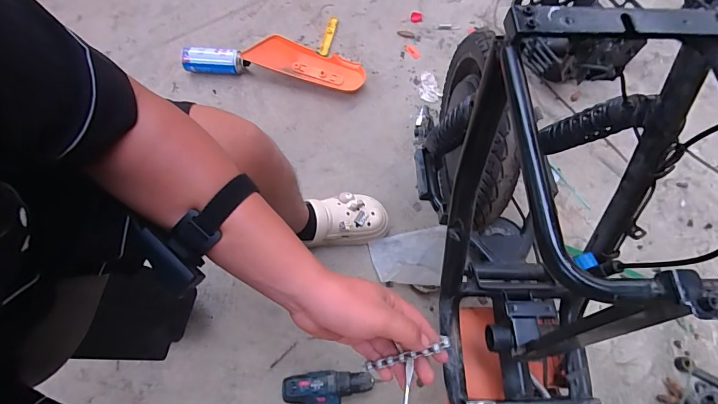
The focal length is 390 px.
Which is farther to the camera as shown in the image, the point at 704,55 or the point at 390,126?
the point at 390,126

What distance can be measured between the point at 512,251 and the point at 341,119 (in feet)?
2.010

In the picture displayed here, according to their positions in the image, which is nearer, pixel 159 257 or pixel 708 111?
pixel 159 257

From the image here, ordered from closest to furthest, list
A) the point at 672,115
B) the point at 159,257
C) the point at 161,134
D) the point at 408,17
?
the point at 161,134 → the point at 159,257 → the point at 672,115 → the point at 408,17

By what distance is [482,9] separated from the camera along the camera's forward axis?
1209 millimetres

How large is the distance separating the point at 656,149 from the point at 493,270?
27.6cm

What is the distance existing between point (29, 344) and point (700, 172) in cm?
146.4

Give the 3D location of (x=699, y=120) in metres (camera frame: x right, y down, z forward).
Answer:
(0.989, -0.235, 1.124)

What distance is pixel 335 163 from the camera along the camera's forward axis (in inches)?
40.40

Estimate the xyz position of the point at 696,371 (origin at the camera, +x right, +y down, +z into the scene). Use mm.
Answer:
(742, 372, 850)

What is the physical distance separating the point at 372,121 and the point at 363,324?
2.650 feet

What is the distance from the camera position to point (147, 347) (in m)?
0.725

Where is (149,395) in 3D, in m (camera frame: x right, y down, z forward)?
(-0.450, 0.417, 0.832)

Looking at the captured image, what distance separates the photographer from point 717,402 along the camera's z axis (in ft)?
2.657

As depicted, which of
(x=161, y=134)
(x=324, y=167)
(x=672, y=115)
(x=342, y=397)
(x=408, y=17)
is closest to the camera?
(x=161, y=134)

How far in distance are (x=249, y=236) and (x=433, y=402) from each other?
0.659m

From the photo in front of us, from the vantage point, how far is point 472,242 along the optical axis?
65.0 centimetres

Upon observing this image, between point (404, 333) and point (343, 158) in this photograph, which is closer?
point (404, 333)

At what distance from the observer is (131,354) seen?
0.701 metres

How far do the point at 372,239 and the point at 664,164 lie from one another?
0.590m

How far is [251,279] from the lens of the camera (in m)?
0.354

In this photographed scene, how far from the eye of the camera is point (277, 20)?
3.898 ft

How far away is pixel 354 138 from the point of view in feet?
3.436
